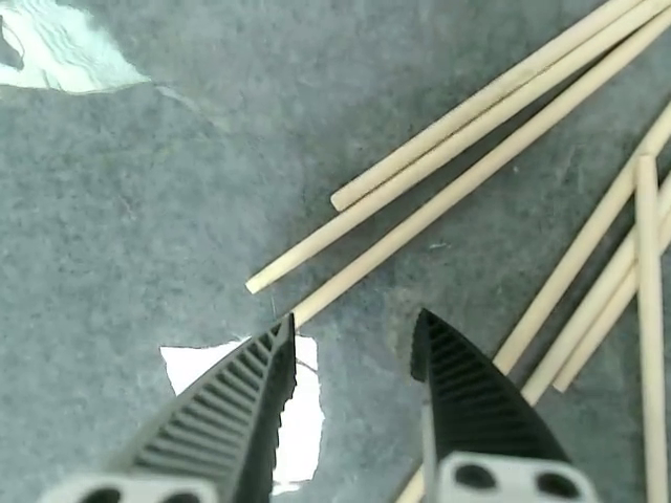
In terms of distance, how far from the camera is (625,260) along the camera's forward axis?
133 millimetres

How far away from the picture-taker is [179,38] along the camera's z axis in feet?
0.374

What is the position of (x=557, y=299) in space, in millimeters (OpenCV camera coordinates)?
(65, 15, 134)

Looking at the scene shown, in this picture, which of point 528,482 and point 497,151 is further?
point 497,151

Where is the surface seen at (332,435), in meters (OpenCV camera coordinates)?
(0.002, 0.059, 0.150)

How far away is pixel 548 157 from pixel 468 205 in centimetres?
2.4

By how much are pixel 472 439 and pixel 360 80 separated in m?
0.084

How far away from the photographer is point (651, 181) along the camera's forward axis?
127mm

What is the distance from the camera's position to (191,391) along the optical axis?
97mm

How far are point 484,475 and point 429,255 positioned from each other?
6.7 centimetres

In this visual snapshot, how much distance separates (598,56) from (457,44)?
0.035 meters

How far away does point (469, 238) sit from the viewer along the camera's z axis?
0.131m

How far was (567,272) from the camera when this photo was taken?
133 mm

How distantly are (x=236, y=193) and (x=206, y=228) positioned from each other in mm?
13

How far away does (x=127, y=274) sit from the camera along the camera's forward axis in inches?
5.23

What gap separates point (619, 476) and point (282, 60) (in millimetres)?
166

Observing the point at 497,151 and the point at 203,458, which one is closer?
the point at 203,458

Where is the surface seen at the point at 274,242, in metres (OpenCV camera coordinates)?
(-0.015, -0.001, 0.131)

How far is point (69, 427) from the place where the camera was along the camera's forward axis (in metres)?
0.148

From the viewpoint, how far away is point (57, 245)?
130 millimetres
